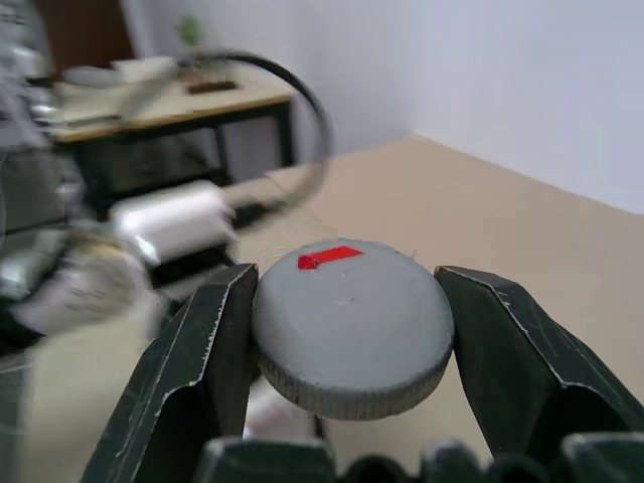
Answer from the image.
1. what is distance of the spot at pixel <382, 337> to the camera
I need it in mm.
approx. 84mm
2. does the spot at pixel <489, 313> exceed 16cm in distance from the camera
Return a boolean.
false
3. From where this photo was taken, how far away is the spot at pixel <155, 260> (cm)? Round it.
approx. 18cm
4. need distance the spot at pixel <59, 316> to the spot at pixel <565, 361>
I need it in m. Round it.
approx. 0.30m
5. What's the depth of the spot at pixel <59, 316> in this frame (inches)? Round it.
approx. 11in
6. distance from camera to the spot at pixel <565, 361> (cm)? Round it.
approx. 6cm
